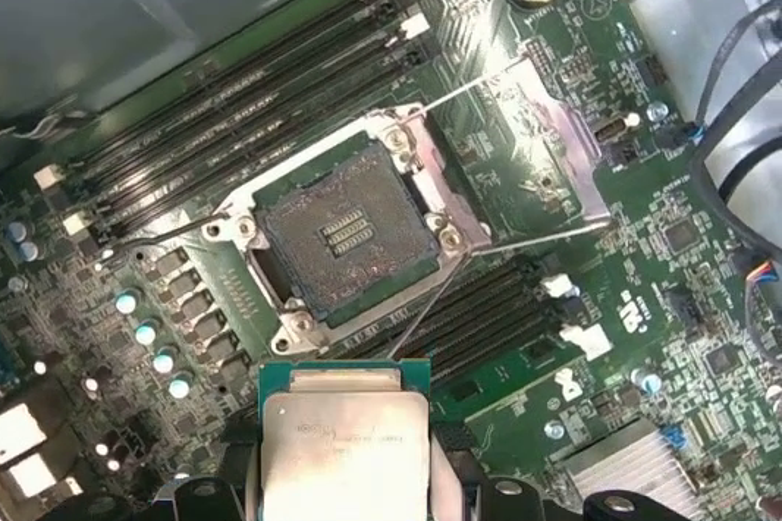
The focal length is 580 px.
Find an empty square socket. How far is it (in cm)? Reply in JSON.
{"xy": [345, 237], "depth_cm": 24.0}
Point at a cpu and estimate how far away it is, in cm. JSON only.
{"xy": [345, 461], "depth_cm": 14.3}
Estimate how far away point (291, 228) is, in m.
0.238
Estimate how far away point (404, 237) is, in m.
0.239
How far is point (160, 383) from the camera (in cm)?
24.8
